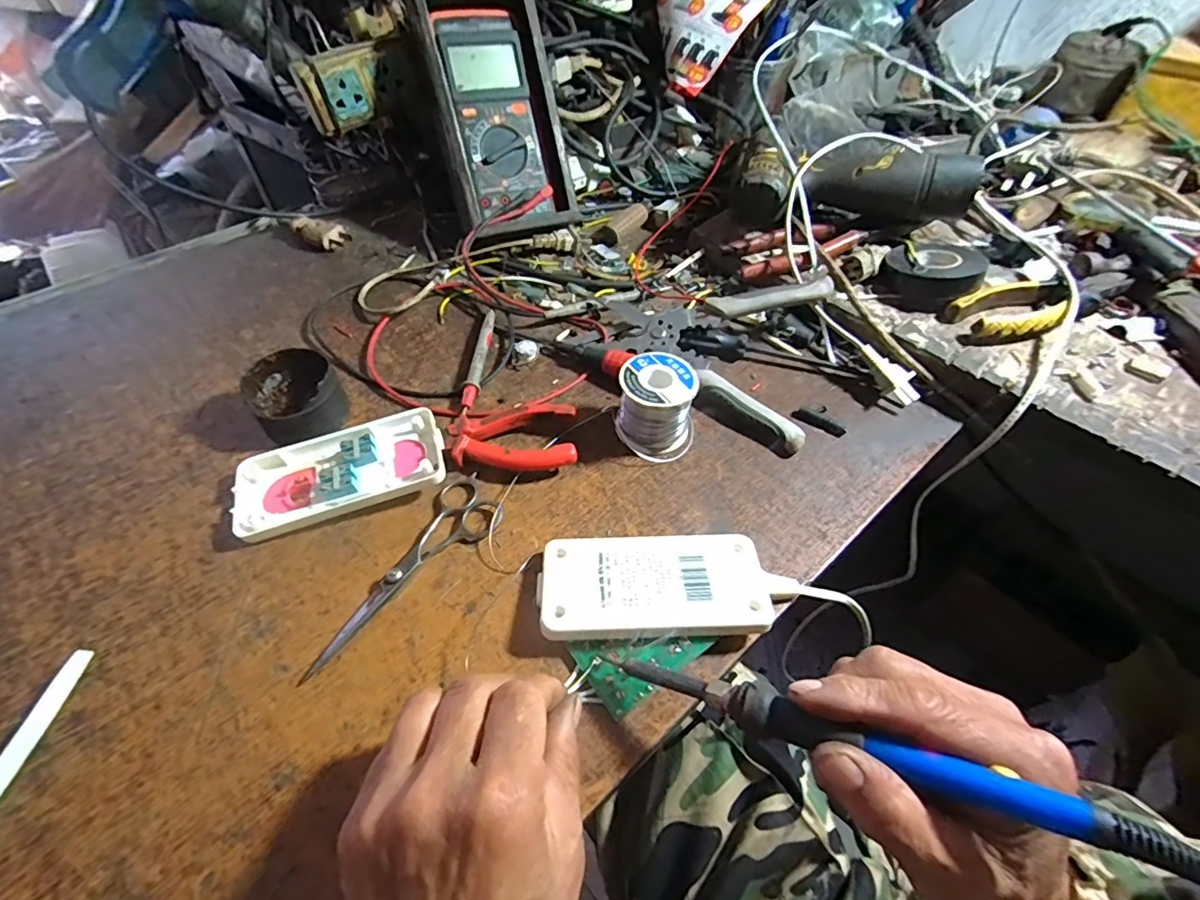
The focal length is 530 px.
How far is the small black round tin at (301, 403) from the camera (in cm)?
37.4
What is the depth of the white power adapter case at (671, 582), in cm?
30.4
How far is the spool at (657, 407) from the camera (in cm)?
37.0
